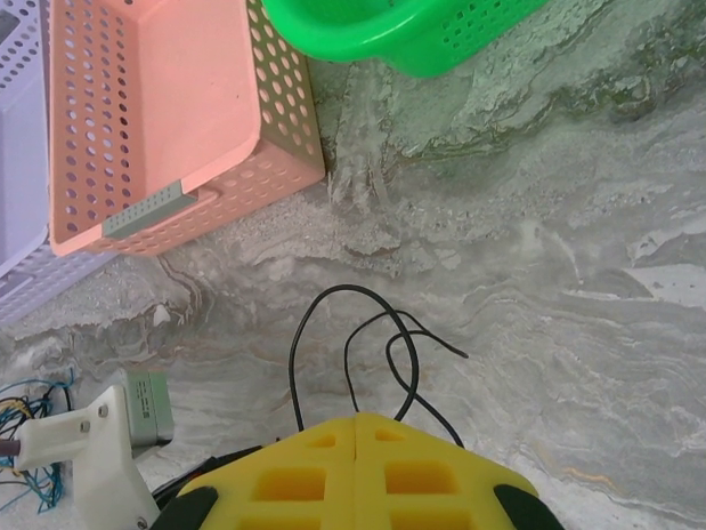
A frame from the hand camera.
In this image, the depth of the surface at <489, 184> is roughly 25.8 centimeters.
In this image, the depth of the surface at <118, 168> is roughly 39.5 centimeters.
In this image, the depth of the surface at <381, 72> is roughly 30.7 centimeters.
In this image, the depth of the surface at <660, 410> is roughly 20.1 centimeters.
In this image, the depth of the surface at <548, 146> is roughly 24.5 centimeters.
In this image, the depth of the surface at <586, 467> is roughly 21.2 centimeters.
